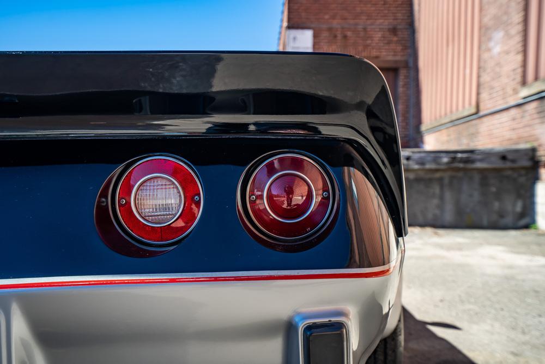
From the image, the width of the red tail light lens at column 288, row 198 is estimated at one hundred forty-eight millimetres.
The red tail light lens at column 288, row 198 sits six hundred twenty-four millimetres from the camera.
